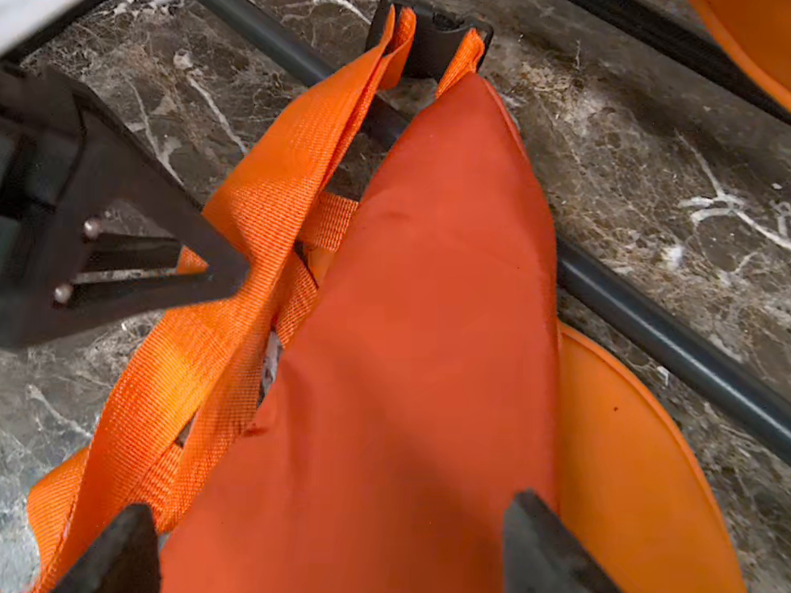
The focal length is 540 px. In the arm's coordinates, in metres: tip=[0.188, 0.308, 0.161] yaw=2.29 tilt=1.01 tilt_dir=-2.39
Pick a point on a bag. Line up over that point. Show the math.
Bag: pixel (403, 323)
Spot straight below the gripper: (347, 548)
Gap right in the picture ≈ 0.023 m
Gap up in the picture ≈ 0.072 m
Picture right, in the arm's axes = (cos(yaw), sin(yaw)) = (cos(2.29), sin(2.29)) = (-0.659, 0.752)
Picture up, in the arm's axes = (-sin(yaw), cos(yaw)) = (-0.752, -0.659)
Move = gap right × picture right + gap up × picture up = 0.023 × (-0.659, 0.752) + 0.072 × (-0.752, -0.659) = (-0.069, -0.030) m
New position = tip + move = (0.188, 0.308) + (-0.069, -0.030) = (0.119, 0.278) m
Length of the move = √((-0.069)² + (-0.030)²) = 0.075 m
Lined up to begin with (within 0.02 m)? 0.075 ≥ 0.02, so no
